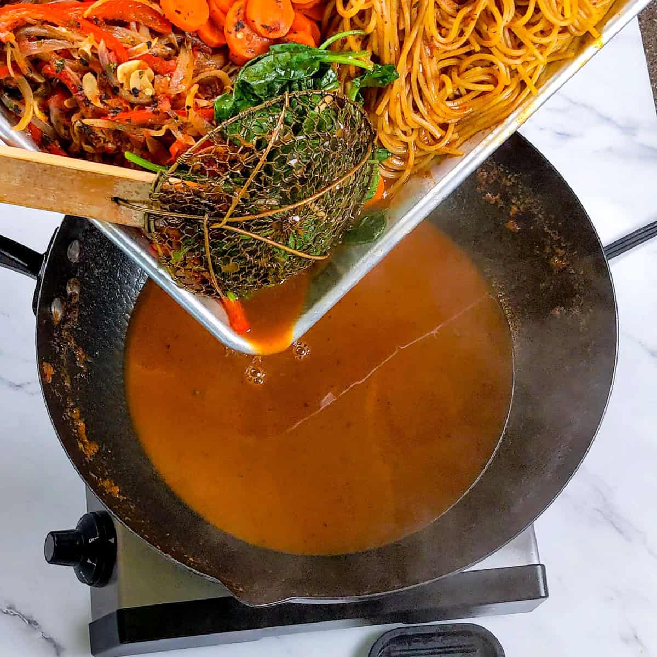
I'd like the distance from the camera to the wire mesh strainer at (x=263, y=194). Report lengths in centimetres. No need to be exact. Depth: 51 cm.
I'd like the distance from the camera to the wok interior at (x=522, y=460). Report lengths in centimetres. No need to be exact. Depth: 67 cm.
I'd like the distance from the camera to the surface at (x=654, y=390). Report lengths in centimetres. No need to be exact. Depth: 73 cm.
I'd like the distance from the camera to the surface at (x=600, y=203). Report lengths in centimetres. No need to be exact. Depth: 75 cm.
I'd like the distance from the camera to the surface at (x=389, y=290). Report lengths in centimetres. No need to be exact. Depth: 70 cm.
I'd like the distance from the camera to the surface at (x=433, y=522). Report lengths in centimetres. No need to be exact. Depth: 66 cm.
